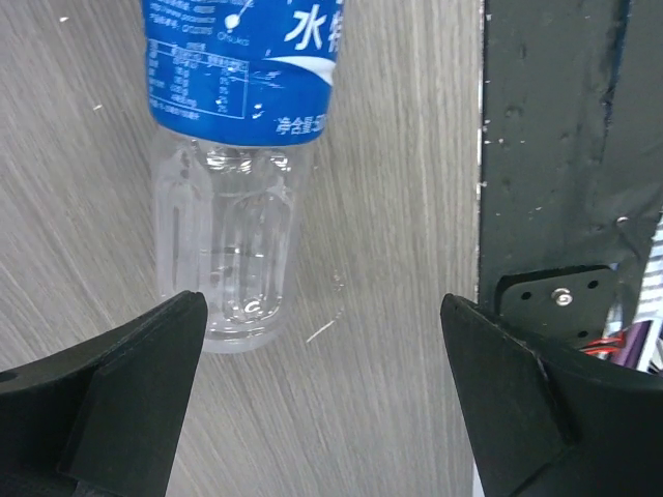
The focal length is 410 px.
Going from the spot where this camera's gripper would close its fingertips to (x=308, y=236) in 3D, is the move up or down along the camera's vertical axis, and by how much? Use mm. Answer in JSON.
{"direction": "up", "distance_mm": 26}

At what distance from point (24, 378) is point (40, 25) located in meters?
0.16

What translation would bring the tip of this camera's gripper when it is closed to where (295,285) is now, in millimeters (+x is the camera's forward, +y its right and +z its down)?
(88, -18, 2)

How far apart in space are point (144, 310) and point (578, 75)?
259mm

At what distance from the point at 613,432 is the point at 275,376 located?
236mm

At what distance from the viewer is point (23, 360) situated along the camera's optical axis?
0.25m

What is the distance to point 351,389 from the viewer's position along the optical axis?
287 mm

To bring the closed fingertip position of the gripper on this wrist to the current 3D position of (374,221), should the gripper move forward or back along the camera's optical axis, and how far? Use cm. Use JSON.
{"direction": "forward", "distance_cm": 7.0}

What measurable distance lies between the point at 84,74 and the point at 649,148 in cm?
27.1

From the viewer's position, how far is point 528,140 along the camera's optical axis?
20.0 cm

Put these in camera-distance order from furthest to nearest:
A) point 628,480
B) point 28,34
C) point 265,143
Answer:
1. point 28,34
2. point 265,143
3. point 628,480

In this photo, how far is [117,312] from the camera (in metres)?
0.24

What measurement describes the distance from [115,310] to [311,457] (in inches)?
7.58

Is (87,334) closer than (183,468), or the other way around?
(87,334)

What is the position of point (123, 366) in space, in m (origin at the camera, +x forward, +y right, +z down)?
(0.089, -0.046, 0.025)

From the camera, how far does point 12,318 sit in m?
0.24

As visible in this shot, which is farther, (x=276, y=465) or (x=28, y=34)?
(x=276, y=465)

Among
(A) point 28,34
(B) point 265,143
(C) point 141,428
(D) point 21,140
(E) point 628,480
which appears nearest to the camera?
(E) point 628,480

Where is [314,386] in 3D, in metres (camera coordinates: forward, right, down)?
(0.283, -0.013, 0.095)

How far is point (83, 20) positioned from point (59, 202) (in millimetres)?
87

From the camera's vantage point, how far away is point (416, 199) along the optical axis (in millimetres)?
214

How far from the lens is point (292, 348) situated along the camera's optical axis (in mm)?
263

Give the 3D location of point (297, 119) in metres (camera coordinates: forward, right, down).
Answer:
(0.138, -0.012, -0.045)

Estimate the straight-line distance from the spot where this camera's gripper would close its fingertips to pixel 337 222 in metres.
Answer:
0.08

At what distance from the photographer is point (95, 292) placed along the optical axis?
0.760ft

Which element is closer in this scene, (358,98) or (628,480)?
(628,480)

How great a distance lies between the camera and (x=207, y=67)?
12.3cm
